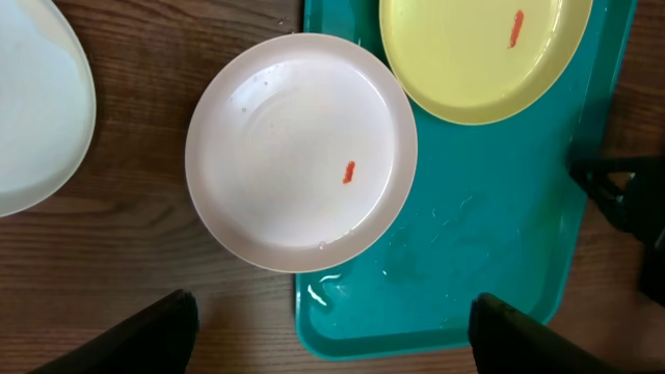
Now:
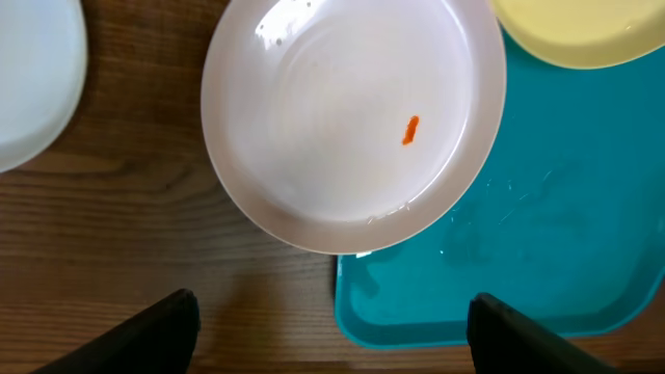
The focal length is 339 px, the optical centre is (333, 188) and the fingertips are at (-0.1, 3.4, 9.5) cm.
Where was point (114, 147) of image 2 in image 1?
[109, 190]
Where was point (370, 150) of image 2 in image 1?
[318, 188]
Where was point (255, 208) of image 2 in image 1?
[227, 237]
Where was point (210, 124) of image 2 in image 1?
[192, 171]
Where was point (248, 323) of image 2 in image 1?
[221, 343]
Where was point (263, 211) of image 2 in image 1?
[234, 239]
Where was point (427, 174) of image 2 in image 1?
[365, 206]
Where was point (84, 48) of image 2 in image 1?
[94, 113]
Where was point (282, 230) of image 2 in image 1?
[249, 254]
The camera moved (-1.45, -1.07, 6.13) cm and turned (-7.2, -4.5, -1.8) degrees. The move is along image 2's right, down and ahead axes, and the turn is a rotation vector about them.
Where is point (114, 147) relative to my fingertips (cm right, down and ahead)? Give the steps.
Same point in image 1: (109, 190)
Lens distortion: small
Without the rotation = (109, 190) rotated by (7.2, 4.5, 1.8) degrees = (145, 142)
Parallax in x = 145 − 114 = 31 px
Pixels from centre = 145 − 333 = -188 px
Depth = (focal length × move right − pixels from centre × move ahead) ÷ parallax = (339 × (-1.45) − (-188) × 6.13) ÷ 31 = (-491.55 − (-1152.44)) ÷ 31 = 660.89 ÷ 31 = 21.3 cm
Right of the camera ≈ -14.0 cm
Down from the camera ≈ -2.6 cm
From the fingertips = (right, down, depth) − fingertips = (-14.0, -2.6, 21.3) − (-0.1, 3.4, 9.5) = (-13.9, -6.0, 11.8) cm
Between the fingers? no
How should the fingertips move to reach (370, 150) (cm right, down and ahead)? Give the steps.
Same point in image 1: (318, 188)
Lens distortion: small
Without the rotation = (318, 188) rotated by (7.2, 4.5, 1.8) degrees = (345, 145)
Parallax in x = 345 − 370 = -25 px
Pixels from centre = 345 − 333 = 12 px
Depth = (focal length × move right − pixels from centre × move ahead) ÷ parallax = (339 × (-1.45) − 12 × 6.13) ÷ (-25) = (-491.55 − 73.56) ÷ (-25) = -565.11 ÷ (-25) = 22.6 cm
Right of the camera = (x − centre x) × depth ÷ focal length = (370 − 333) × 22.6 ÷ 339 = 2.5 cm
Down from the camera = (y − centre y) × depth ÷ focal length = (150 − 188) × 22.6 ÷ 339 = -2.5 cm
From the fingertips = (right, down, depth) − fingertips = (2.5, -2.5, 22.6) − (-0.1, 3.4, 9.5) = (2.6, -5.9, 13.1) cm
Between the fingers? no
